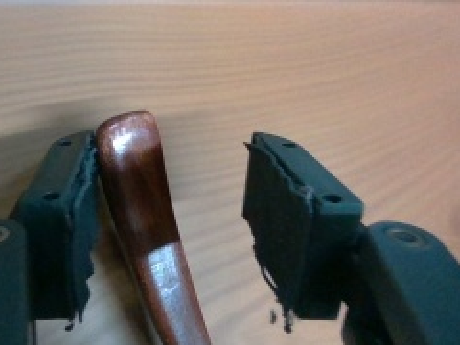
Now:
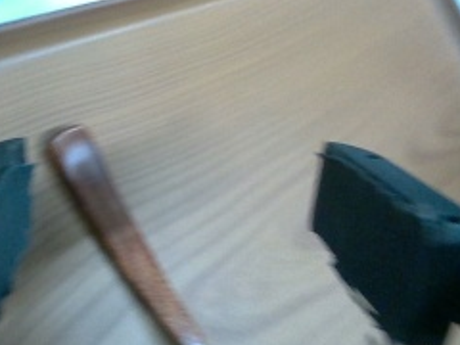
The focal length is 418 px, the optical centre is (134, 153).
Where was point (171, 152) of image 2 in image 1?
[226, 162]
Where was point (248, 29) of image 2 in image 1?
[327, 42]
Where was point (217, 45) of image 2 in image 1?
[294, 50]
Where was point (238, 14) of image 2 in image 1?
[321, 22]
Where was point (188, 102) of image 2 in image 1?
[254, 108]
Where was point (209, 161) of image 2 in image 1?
hidden
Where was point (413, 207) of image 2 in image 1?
on the gripper
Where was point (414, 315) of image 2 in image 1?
on the gripper
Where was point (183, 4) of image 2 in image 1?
out of view
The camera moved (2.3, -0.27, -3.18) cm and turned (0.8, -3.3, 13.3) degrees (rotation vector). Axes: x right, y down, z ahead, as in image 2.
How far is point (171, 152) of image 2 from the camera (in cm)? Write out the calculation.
Same point in image 1: (226, 162)
Lens distortion: small
Without the rotation = (226, 162) rotated by (-0.8, 3.3, -13.3) degrees = (252, 143)
Parallax in x = 252 − 171 = 81 px
Pixels from centre = 252 − 134 = 118 px
Depth = (focal length × move right − pixels from centre × move ahead) ÷ parallax = (418 × 2.3 − 118 × (-3.18)) ÷ 81 = (961.4 − (-375.24)) ÷ 81 = 1336.64 ÷ 81 = 16.5 cm
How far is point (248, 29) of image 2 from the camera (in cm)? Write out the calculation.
Same point in image 1: (327, 42)
Lens distortion: small
Without the rotation = (327, 42) rotated by (-0.8, 3.3, -13.3) degrees = (325, 0)
Parallax in x = 325 − 248 = 77 px
Pixels from centre = 325 − 134 = 191 px
Depth = (focal length × move right − pixels from centre × move ahead) ÷ parallax = (418 × 2.3 − 191 × (-3.18)) ÷ 77 = (961.4 − (-607.38)) ÷ 77 = 1568.78 ÷ 77 = 20.4 cm
